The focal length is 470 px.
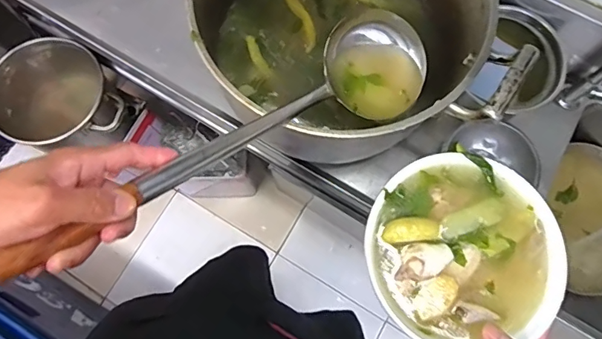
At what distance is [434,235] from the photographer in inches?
16.59

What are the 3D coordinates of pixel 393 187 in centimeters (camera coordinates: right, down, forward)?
(8.4, 1.4, 43.0)

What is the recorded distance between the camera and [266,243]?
1630mm

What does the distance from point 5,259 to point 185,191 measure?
1.31 meters

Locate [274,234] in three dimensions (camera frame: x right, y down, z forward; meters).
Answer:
(-0.095, 0.218, 1.637)

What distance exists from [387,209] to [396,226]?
1.7cm

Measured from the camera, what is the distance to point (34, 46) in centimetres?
107.9

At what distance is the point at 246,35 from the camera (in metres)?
0.74

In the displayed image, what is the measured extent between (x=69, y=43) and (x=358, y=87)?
0.84m

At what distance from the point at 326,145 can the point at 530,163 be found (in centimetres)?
33.2

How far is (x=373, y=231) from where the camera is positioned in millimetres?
422

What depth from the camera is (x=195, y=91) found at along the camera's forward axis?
859 millimetres

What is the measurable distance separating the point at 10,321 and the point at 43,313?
0.316ft

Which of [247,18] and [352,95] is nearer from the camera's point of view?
[352,95]

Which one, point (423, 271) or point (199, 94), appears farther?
point (199, 94)

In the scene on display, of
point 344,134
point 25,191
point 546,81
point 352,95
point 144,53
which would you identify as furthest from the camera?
point 144,53

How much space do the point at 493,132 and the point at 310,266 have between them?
955mm

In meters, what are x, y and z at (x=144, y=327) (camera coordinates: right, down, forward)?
(-0.162, 0.161, 0.499)

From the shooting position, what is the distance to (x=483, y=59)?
21.37 inches

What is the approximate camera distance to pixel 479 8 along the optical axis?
598 mm

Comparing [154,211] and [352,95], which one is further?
[154,211]

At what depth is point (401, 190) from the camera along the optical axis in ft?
1.43

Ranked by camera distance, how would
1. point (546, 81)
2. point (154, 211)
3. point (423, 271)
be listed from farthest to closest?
point (154, 211)
point (546, 81)
point (423, 271)
